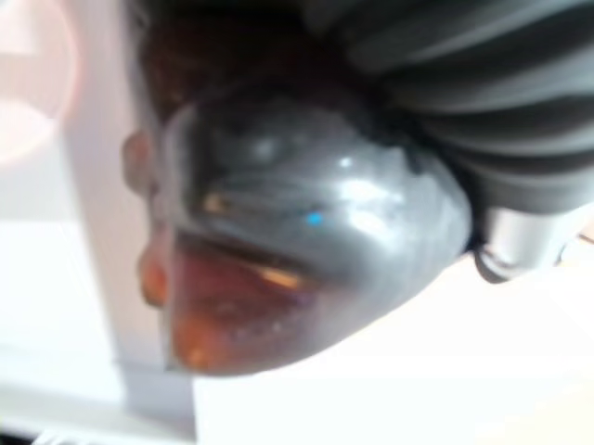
Query: Say whether the spot at [212, 241] is located less than 47 mm from the camera that shot this.
Result: no
Query: Range to the spot at [232, 323]?
Result: 62 mm, roughly.
Query: What distance is there between the spot at [212, 241] and the spot at [219, 329]?
Result: Around 19 mm.
Query: Looking at this photo, what's the depth of the spot at [315, 246]?
Result: It's 62 mm away.
Query: Any idea how far the spot at [171, 324] is from the spot at [163, 271]?
Result: Close to 12 mm.
Query: What's the distance from my viewpoint to the spot at [171, 324]?
Result: 65 mm or so.
Query: how far is it the spot at [232, 323] to the spot at [146, 184]
Result: Just about 42 mm.
